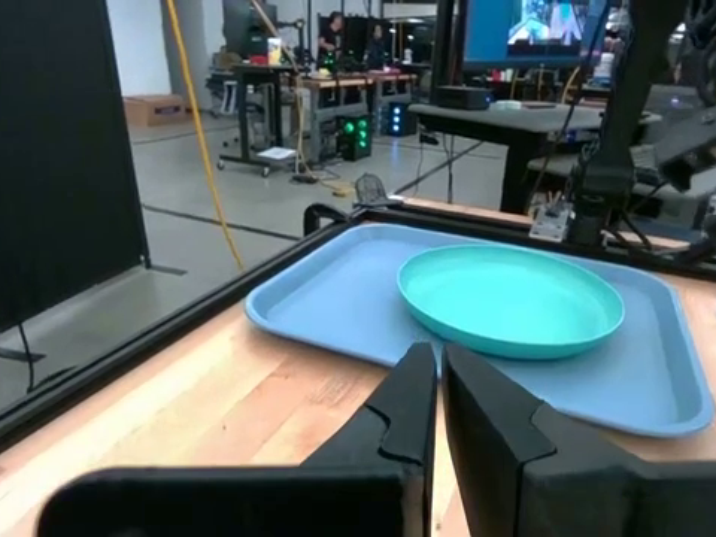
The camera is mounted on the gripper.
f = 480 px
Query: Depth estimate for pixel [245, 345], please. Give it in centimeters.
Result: 48.3 centimeters.
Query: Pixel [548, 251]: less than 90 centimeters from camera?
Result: Yes.
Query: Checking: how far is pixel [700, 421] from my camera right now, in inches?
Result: 13.8 inches.
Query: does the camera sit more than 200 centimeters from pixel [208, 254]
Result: Yes.
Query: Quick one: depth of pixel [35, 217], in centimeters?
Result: 203.0 centimeters.
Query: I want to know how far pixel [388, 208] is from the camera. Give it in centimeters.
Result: 87.2 centimeters.
